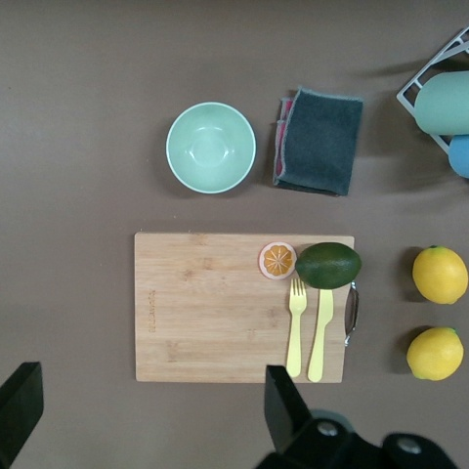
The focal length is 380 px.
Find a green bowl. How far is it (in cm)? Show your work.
Location: (211, 139)
Edges: (166, 148), (255, 148)
Size in pixels = 255 - 166 = 89 px
Physical size ~ 12.0 cm
Distance = focal length * physical size / size in pixels = 380 * 12.0 / 89 = 51.2 cm
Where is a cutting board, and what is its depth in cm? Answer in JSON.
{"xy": [213, 319], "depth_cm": 58.2}
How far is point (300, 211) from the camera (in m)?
0.57
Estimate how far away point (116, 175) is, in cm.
56.5
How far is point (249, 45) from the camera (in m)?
0.54
